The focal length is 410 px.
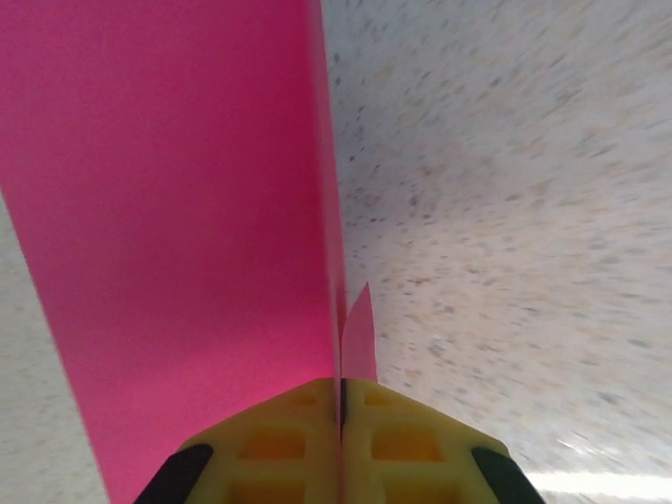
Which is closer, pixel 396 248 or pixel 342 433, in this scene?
pixel 342 433

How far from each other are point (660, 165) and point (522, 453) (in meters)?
0.13

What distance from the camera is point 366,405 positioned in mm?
77

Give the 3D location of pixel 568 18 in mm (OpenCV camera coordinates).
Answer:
(97, -97, 168)

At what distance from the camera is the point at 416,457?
0.07 m

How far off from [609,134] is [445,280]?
90 mm

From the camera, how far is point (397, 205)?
20.0 centimetres

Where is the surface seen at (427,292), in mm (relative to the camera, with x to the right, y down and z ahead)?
(44, 20, 197)

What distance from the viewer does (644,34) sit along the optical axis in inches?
6.24

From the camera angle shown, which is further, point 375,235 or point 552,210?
point 375,235

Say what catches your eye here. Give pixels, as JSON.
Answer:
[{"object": "folded pink paper sheet", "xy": [179, 210]}]

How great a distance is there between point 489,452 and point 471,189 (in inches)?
5.64

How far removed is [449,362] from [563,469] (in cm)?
6.5

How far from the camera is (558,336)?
175 mm

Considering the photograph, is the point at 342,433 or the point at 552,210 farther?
the point at 552,210

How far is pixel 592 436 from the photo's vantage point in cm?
17.2

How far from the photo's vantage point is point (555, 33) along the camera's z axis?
0.558 ft

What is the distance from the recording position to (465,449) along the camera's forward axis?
6.2 cm
